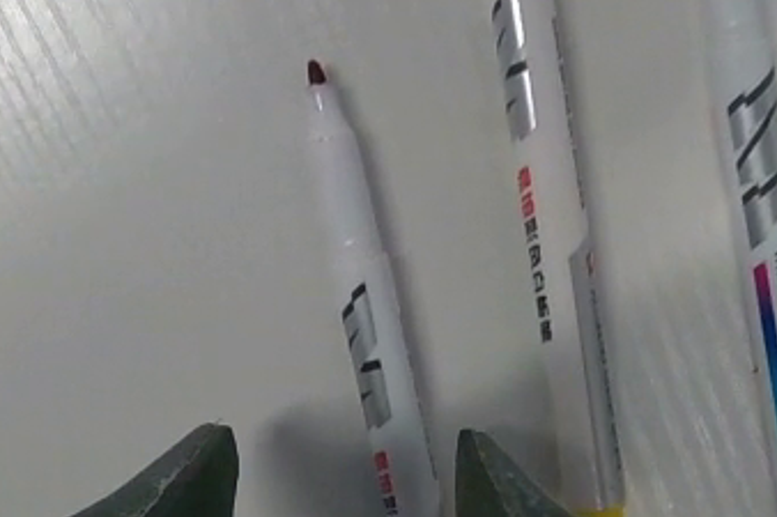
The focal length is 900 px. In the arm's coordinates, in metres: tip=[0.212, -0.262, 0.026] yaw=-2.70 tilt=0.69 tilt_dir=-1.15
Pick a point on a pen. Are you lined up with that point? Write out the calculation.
Pen: pixel (734, 10)
Going straight down, the gripper lands at: (388, 434)
Offset right in the picture ~ 0.056 m
Offset up in the picture ~ 0.071 m
Picture right, in the arm's axes = (cos(yaw), sin(yaw)) = (cos(-2.70), sin(-2.70)) = (-0.904, -0.427)
Picture up, in the arm's axes = (-sin(yaw), cos(yaw)) = (0.427, -0.904)
Move = offset right * picture right + offset up * picture up = 0.056 * (-0.904, -0.427) + 0.071 * (0.427, -0.904) = (-0.020, -0.088) m
New position = tip + move = (0.212, -0.262) + (-0.020, -0.088) = (0.192, -0.350) m
Length of the move = sqrt((-0.020)**2 + (-0.088)**2) = 0.090 m
Lined up (within 0.02 m)? 0.090 >= 0.02, so no
